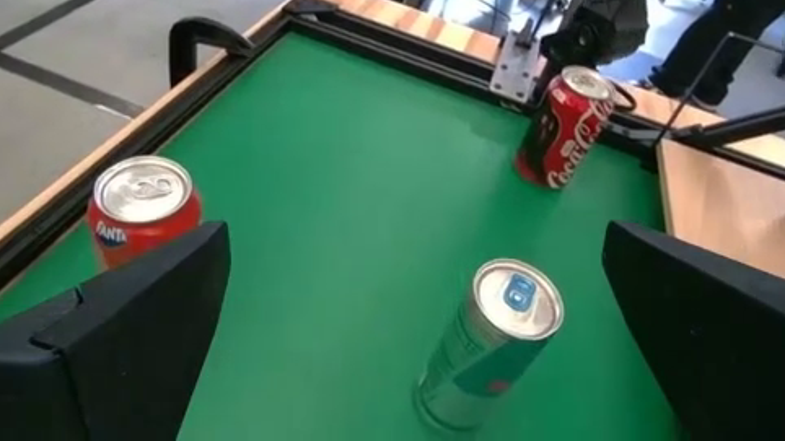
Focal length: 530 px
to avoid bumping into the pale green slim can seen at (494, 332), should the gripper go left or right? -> left
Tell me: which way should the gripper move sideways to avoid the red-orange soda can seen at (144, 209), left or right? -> right
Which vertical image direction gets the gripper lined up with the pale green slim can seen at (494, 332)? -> down
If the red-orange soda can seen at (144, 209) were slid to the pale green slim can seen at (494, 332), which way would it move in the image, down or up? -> down
